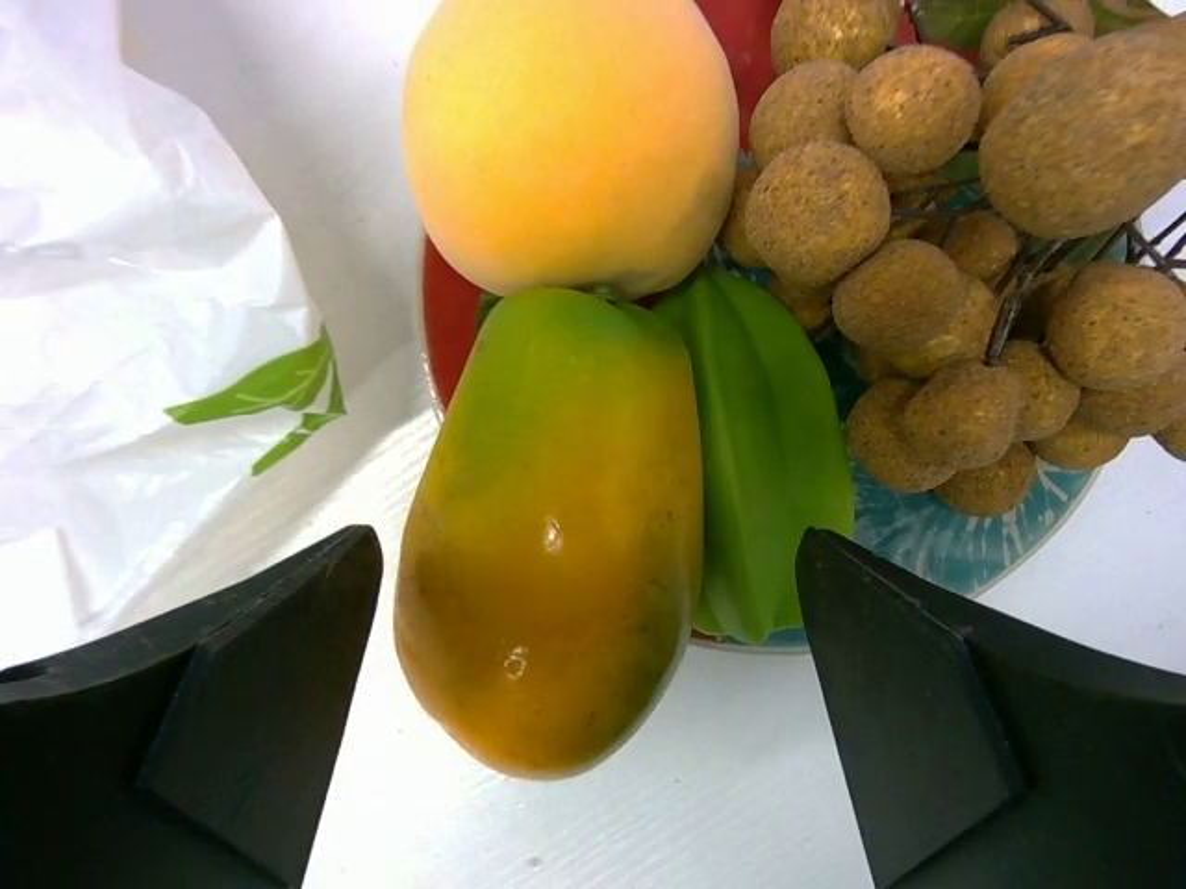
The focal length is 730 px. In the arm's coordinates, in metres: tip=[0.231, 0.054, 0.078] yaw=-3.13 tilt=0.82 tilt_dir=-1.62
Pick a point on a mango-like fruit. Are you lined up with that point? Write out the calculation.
Mango-like fruit: pixel (558, 558)
Where the gripper would land if lowered vertically: (586, 543)
Error right in the image ~ -0.006 m
Error up in the image ~ 0.002 m
Image right, in the arm's axes = (cos(yaw), sin(yaw)) = (cos(-3.13), sin(-3.13)) = (-1.000, -0.012)
Image up, in the arm's axes = (-sin(yaw), cos(yaw)) = (0.012, -1.000)
Move = error right * image right + error up * image up = -0.006 * (-1.000, -0.012) + 0.002 * (0.012, -1.000) = (0.006, -0.002) m
Target = tip + move = (0.231, 0.054) + (0.006, -0.002) = (0.237, 0.052) m
Length of the move = sqrt(0.006**2 + (-0.002)**2) = 0.006 m
Lined up (within 0.02 m)? 0.006 < 0.02, so yes
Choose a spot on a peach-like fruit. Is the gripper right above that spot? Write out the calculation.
Peach-like fruit: pixel (566, 139)
Where the gripper would land if lowered vertically: (586, 543)
Error right in the image ~ -0.004 m
Error up in the image ~ 0.076 m
Image right, in the arm's axes = (cos(yaw), sin(yaw)) = (cos(-3.13), sin(-3.13)) = (-1.000, -0.012)
Image up, in the arm's axes = (-sin(yaw), cos(yaw)) = (0.012, -1.000)
Move = error right * image right + error up * image up = -0.004 * (-1.000, -0.012) + 0.076 * (0.012, -1.000) = (0.005, -0.076) m
Target = tip + move = (0.231, 0.054) + (0.005, -0.076) = (0.236, -0.022) m
Length of the move = sqrt(0.005**2 + (-0.076)**2) = 0.076 m
Lined up (within 0.02 m)? 0.076 >= 0.02, so no
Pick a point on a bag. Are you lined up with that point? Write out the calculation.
Bag: pixel (130, 278)
Where the gripper would land if lowered vertically: (586, 543)
Error right in the image ~ -0.098 m
Error up in the image ~ 0.057 m
Image right, in the arm's axes = (cos(yaw), sin(yaw)) = (cos(-3.13), sin(-3.13)) = (-1.000, -0.012)
Image up, in the arm's axes = (-sin(yaw), cos(yaw)) = (0.012, -1.000)
Move = error right * image right + error up * image up = -0.098 * (-1.000, -0.012) + 0.057 * (0.012, -1.000) = (0.099, -0.056) m
Target = tip + move = (0.231, 0.054) + (0.099, -0.056) = (0.330, -0.002) m
Length of the move = sqrt(0.099**2 + (-0.056)**2) = 0.114 m
Lined up (within 0.02 m)? 0.114 >= 0.02, so no
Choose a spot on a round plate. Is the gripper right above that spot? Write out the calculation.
Round plate: pixel (964, 528)
Where the gripper would land if lowered vertically: (586, 543)
Error right in the image ~ 0.112 m
Error up in the image ~ -0.007 m, after correcting for the viewing angle (in raw pixels, the point is above the landing spot)
Image right, in the arm's axes = (cos(yaw), sin(yaw)) = (cos(-3.13), sin(-3.13)) = (-1.000, -0.012)
Image up, in the arm's axes = (-sin(yaw), cos(yaw)) = (0.012, -1.000)
Move = error right * image right + error up * image up = 0.112 * (-1.000, -0.012) + (-0.007) * (0.012, -1.000) = (-0.112, 0.006) m
Target = tip + move = (0.231, 0.054) + (-0.112, 0.006) = (0.119, 0.060) m
Length of the move = sqrt((-0.112)**2 + 0.006**2) = 0.112 m
Lined up (within 0.02 m)? 0.112 >= 0.02, so no
